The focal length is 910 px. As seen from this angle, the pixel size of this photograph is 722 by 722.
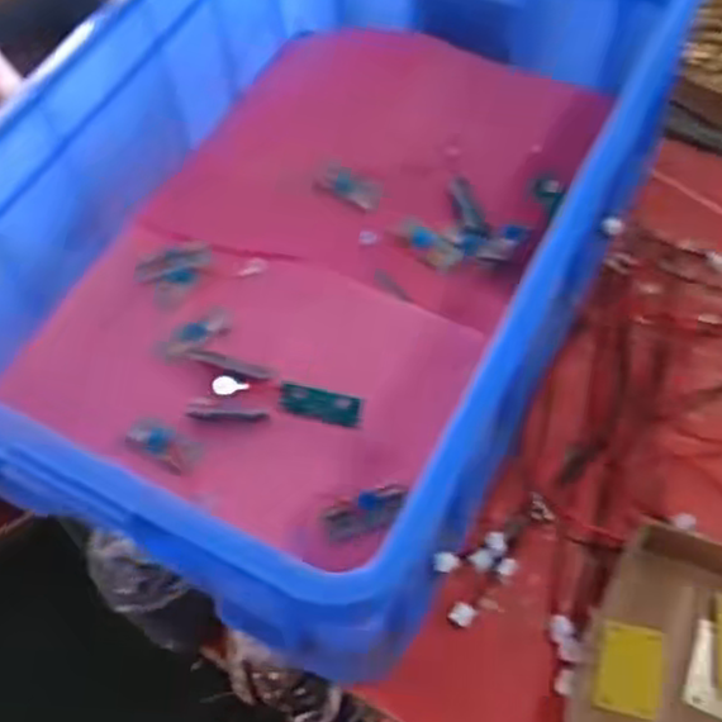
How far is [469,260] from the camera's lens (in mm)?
802

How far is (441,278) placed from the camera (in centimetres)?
79.9

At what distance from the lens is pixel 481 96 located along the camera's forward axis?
857 millimetres

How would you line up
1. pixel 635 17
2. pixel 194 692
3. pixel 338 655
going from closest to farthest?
1. pixel 338 655
2. pixel 635 17
3. pixel 194 692

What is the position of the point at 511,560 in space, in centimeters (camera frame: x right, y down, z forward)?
(10.9, 14.5, 66.2)

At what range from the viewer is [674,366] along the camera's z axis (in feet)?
2.449

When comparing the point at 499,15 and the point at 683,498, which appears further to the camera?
the point at 499,15

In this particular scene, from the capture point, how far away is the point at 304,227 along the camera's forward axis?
0.846 meters

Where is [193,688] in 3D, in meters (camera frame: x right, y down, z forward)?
(-0.241, 0.470, 1.283)

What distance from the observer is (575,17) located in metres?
0.810

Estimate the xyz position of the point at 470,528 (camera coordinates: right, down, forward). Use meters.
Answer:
(0.080, 0.123, 0.666)

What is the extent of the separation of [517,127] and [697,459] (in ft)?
1.124

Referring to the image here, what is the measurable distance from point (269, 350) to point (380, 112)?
0.266m

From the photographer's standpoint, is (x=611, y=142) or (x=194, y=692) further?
(x=194, y=692)

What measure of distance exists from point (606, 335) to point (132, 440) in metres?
0.404

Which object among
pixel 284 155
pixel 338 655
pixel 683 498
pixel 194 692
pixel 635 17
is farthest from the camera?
pixel 194 692

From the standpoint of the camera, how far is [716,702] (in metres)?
0.611

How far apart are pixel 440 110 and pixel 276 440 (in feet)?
1.177

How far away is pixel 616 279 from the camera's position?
78.6 cm

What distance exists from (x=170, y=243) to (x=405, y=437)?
0.305 metres

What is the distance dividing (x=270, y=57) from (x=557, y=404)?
1.634ft

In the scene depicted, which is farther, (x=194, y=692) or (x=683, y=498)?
(x=194, y=692)

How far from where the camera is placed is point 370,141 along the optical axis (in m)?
0.858
